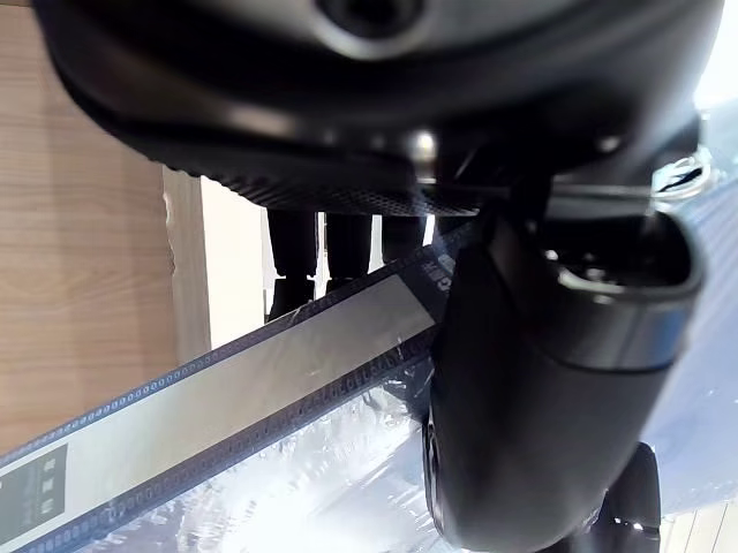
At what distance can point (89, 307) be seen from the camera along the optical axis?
495 millimetres

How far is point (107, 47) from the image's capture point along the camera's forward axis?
0.133 ft

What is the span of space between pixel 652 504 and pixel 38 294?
68.0cm

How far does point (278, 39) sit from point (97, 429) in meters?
0.09

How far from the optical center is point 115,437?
7.6cm

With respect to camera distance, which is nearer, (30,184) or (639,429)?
(639,429)

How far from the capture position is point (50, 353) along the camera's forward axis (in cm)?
49.3

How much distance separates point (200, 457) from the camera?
7.1 cm

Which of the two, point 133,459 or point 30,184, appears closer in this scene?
point 133,459

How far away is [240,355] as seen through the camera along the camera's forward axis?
3.19 inches

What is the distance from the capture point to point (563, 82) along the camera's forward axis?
0.04 meters

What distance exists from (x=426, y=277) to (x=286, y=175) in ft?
0.14

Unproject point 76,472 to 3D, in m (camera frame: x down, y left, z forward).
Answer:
(0.038, 0.066, 0.073)

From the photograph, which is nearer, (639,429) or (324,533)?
(639,429)

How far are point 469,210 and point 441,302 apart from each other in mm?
23

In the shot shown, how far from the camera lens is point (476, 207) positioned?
0.06 meters

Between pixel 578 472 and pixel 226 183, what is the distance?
0.08 meters

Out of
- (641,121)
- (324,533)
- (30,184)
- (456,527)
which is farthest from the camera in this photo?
(30,184)

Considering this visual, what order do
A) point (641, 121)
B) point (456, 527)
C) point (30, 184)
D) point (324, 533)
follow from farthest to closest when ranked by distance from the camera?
point (30, 184) → point (324, 533) → point (456, 527) → point (641, 121)

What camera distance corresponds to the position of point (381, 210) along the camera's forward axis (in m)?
0.07

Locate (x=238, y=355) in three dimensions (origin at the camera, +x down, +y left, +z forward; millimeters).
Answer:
(14, 34, 81)

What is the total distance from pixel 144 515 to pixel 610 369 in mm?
89

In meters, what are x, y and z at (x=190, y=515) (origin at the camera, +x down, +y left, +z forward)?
(0.047, 0.041, 0.073)
